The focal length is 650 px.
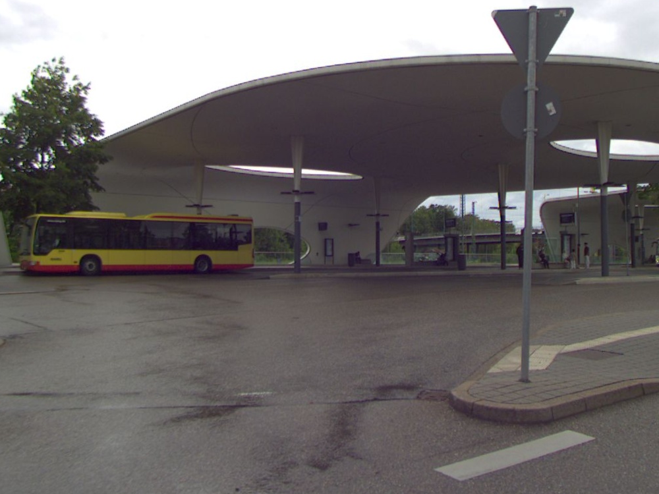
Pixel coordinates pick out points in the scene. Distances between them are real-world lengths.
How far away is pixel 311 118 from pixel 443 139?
8.69 m

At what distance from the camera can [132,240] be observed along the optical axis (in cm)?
3235

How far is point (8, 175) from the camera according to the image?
30.6m

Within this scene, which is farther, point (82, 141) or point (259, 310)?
point (82, 141)

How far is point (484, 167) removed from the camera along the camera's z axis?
4433 cm

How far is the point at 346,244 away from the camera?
6026cm

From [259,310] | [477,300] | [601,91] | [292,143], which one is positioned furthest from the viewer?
[292,143]

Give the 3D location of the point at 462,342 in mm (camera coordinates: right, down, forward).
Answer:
(1945, 1343, 9630)

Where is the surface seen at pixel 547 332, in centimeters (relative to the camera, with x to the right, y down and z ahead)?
(338, 129, 1027)

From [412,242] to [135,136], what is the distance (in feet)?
76.0

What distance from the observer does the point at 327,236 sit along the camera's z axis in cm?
5882

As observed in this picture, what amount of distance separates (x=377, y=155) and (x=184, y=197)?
18393 millimetres

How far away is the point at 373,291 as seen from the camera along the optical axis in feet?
65.0

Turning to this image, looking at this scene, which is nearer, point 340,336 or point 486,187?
point 340,336

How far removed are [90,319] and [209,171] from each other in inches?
1451

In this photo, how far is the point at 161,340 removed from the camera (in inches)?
390

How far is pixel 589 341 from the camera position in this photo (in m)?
9.32

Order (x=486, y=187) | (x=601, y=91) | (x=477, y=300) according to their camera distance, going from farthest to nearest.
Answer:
(x=486, y=187)
(x=601, y=91)
(x=477, y=300)

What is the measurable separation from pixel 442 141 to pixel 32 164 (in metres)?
20.9

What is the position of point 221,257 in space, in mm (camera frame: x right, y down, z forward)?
(-5889, 575, 35606)

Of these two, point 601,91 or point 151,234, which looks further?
point 151,234

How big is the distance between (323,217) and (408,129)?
28.0 m

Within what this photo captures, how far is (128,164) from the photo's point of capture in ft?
136
